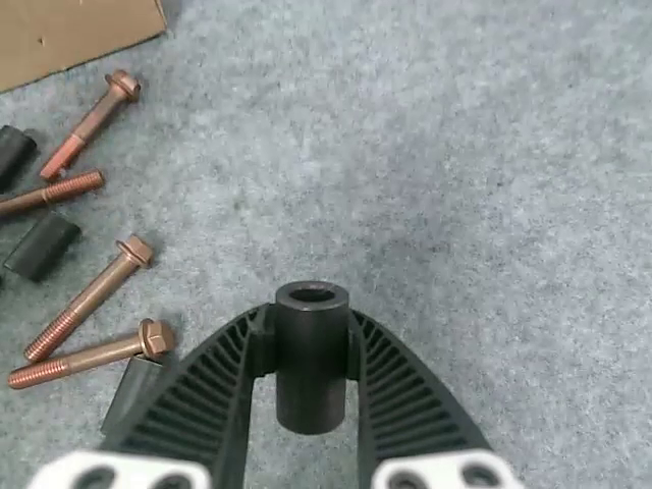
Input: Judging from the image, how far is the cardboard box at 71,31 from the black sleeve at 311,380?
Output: 0.248 m
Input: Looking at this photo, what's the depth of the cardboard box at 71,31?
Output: 0.255 m
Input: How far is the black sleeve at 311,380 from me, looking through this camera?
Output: 0.123 m
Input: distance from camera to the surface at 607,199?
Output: 0.259 m
